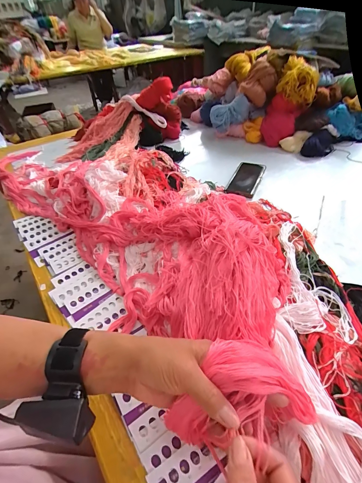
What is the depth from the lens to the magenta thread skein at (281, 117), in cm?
83.5
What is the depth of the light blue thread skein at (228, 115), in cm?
87.5
